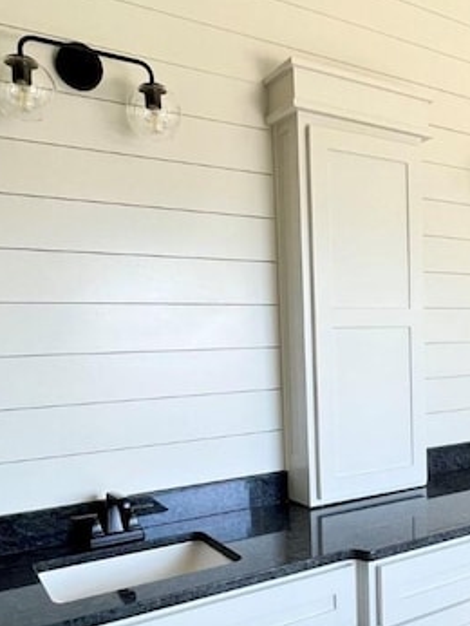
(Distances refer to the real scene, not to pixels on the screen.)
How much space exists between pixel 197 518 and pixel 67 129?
1208 mm

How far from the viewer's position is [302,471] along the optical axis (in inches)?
83.3

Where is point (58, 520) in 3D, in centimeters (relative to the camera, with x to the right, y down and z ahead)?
(-49, 60, 188)

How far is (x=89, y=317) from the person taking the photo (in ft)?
6.51

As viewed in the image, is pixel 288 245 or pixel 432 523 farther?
pixel 288 245

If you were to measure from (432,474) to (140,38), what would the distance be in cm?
183

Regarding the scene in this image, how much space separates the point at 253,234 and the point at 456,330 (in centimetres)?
98

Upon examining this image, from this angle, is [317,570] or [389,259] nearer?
[317,570]

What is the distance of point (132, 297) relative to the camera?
204cm

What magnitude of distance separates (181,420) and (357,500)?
0.66 metres

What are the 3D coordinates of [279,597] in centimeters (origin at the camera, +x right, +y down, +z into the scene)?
(11, 72, 154)

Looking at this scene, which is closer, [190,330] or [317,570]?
[317,570]

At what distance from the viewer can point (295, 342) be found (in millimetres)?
2153

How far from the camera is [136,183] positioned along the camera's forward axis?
2065 mm

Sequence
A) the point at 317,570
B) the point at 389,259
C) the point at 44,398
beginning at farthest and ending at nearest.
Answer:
the point at 389,259
the point at 44,398
the point at 317,570

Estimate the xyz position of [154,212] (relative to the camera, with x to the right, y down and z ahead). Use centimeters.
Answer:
(-22, -28, 208)

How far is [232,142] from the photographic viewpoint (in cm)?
221

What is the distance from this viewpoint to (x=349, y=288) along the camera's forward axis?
2171 millimetres

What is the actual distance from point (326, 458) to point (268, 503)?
265mm

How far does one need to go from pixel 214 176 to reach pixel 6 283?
2.33 ft

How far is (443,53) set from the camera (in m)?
2.64

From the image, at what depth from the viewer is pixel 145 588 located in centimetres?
146

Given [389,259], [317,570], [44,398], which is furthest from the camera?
[389,259]
